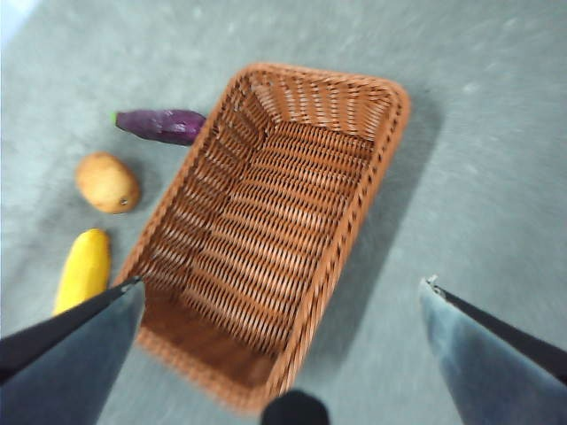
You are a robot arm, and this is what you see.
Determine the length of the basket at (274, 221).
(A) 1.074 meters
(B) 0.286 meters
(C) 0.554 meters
(B)
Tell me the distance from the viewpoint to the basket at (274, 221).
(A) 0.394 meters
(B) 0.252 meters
(A)
